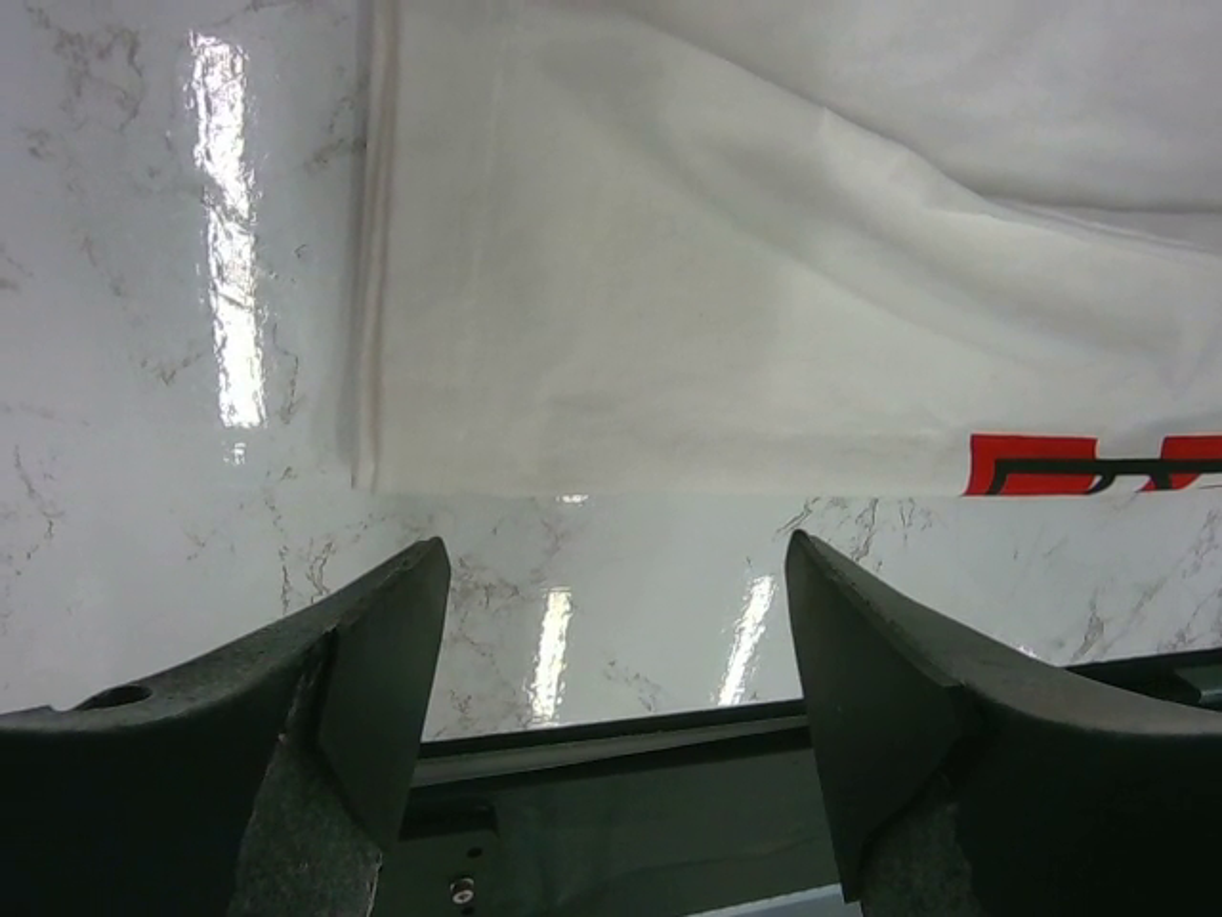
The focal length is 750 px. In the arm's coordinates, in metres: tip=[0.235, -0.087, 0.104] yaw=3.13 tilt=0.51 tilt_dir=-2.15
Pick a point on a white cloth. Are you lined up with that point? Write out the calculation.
White cloth: at (711, 243)
Where the gripper would land: (527, 389)
Gap right in the picture ≈ 0.059 m
Gap up in the picture ≈ 0.041 m
Picture right, in the arm's axes = (cos(yaw), sin(yaw)) = (cos(3.13), sin(3.13)) = (-1.000, 0.012)
Picture up, in the arm's axes = (-sin(yaw), cos(yaw)) = (-0.012, -1.000)
Move = gap right × picture right + gap up × picture up = 0.059 × (-1.000, 0.012) + 0.041 × (-0.012, -1.000) = (-0.059, -0.040) m
Goal = tip + move = (0.235, -0.087) + (-0.059, -0.040) = (0.176, -0.127) m
Distance to move = √((-0.059)² + (-0.040)²) = 0.071 m
Lined up (within 0.02 m)? 0.071 ≥ 0.02, so no
